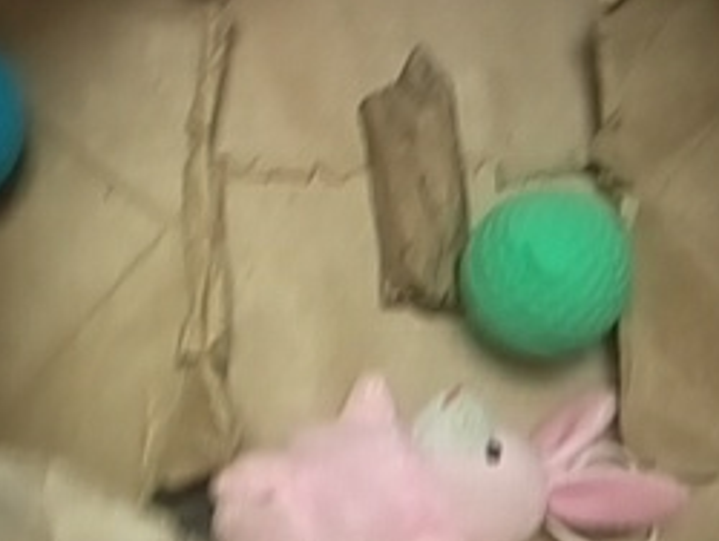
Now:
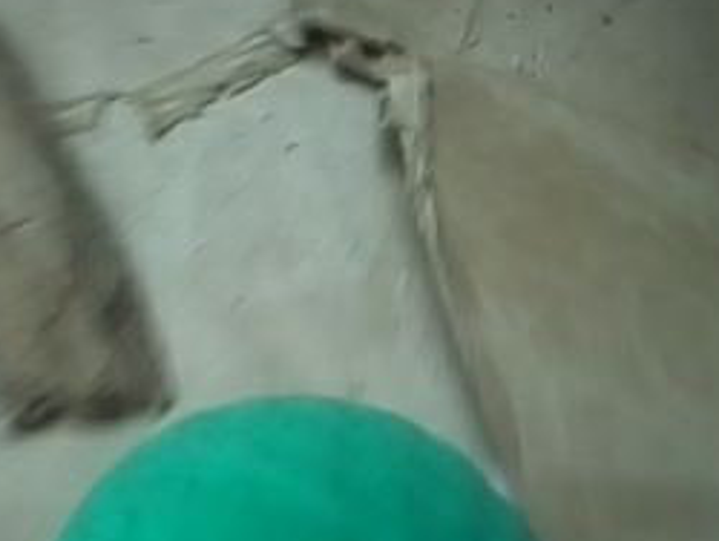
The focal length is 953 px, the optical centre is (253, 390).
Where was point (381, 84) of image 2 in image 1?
[617, 199]
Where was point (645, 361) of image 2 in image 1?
[695, 368]
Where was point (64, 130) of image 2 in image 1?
[465, 169]
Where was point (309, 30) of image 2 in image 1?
[592, 162]
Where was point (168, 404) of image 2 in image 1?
[462, 313]
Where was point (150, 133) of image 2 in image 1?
[498, 184]
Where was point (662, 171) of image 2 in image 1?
out of view
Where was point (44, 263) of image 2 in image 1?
[448, 229]
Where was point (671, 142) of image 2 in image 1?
out of view
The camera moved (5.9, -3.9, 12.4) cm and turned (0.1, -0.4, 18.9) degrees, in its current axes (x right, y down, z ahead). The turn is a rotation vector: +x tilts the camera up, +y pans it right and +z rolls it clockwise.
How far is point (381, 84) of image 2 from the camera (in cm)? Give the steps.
Same point in image 1: (617, 199)
Lens distortion: small
Without the rotation = (617, 199) rotated by (-0.1, 0.4, -18.9) degrees = (543, 91)
Shift in x = 543 - 381 = 162 px
Pixels from centre = 543 - 253 = 290 px
Depth = (focal length × move right - pixels from centre × move ahead) / shift = (953 × 5.9 - 290 × 12.4) / 162 = (5622.7 - 3596) / 162 = 2026.7 / 162 = 12.5 cm
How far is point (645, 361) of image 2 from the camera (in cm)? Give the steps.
Same point in image 1: (695, 368)
Lens distortion: small
Without the rotation = (695, 368) rotated by (-0.1, 0.4, -18.9) degrees = (672, 226)
Shift in y = 226 - 361 = -135 px
Pixels from centre = 226 - 390 = -164 px
Depth = (focal length × move down - pixels from centre × move ahead) / shift = (953 × (-3.9) - (-164) × 12.4) / (-135) = (-3716.7 - (-2033.6)) / (-135) = -1683.1 / (-135) = 12.5 cm
